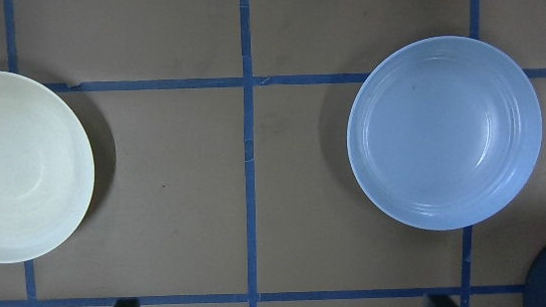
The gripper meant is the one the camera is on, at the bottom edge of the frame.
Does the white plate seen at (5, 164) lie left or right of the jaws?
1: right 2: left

2

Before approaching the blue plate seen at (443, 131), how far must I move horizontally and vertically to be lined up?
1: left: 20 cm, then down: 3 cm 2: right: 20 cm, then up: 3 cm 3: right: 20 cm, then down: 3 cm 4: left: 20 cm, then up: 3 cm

2

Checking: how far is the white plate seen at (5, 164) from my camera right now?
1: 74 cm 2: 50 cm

2

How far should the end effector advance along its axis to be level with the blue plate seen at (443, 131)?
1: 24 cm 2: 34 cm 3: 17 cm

2

